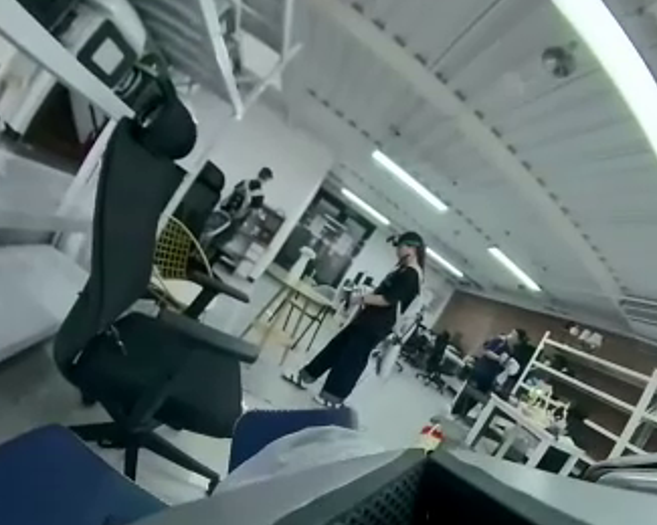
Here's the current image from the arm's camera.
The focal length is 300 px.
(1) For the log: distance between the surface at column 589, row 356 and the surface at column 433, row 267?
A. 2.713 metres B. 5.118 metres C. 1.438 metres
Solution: A
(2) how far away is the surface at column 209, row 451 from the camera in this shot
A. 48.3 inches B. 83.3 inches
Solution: A
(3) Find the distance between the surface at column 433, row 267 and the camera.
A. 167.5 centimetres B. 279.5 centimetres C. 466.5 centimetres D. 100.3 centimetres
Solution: C
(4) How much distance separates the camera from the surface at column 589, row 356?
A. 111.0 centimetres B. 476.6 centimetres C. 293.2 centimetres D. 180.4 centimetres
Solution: C
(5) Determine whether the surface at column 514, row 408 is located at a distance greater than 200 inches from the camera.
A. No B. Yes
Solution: A
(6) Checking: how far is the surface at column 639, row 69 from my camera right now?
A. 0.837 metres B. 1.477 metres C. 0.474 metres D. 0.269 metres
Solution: A
